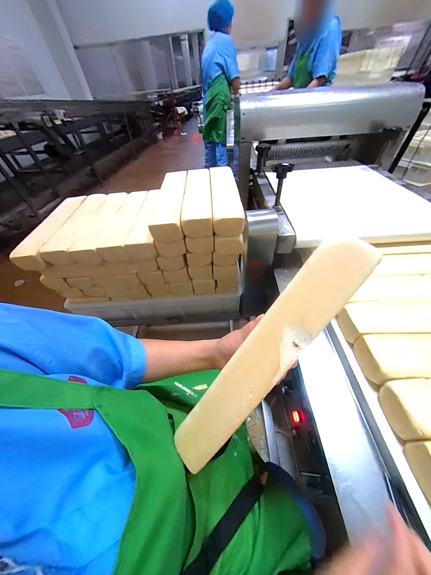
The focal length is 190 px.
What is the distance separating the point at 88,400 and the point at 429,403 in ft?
1.530

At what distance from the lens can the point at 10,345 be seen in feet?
0.642

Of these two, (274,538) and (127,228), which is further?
(127,228)

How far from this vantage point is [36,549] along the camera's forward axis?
13.7cm

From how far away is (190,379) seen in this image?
1.662ft

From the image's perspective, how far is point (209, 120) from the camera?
2.002 meters

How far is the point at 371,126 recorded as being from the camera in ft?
2.468

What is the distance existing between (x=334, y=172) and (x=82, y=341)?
108.4cm

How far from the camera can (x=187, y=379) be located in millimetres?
505

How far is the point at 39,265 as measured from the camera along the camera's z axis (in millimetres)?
524

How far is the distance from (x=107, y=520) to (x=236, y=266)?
51.8 centimetres

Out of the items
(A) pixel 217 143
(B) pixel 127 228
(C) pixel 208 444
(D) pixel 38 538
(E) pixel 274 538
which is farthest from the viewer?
(A) pixel 217 143

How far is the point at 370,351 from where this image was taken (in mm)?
336

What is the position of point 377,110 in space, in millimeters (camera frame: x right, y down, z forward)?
(612, -669, 710)

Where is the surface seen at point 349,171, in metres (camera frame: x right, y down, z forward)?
(0.580, -0.499, 0.811)

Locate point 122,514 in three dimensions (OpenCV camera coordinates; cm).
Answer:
(-9.2, 22.4, 18.6)

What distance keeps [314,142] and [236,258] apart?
2.675 feet

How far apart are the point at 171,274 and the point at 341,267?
48.4cm

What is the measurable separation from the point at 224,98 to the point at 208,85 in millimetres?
275

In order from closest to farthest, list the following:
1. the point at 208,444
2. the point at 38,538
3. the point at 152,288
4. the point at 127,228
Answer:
the point at 38,538
the point at 208,444
the point at 127,228
the point at 152,288

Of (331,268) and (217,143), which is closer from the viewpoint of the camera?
(331,268)

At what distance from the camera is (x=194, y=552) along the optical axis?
0.265 m
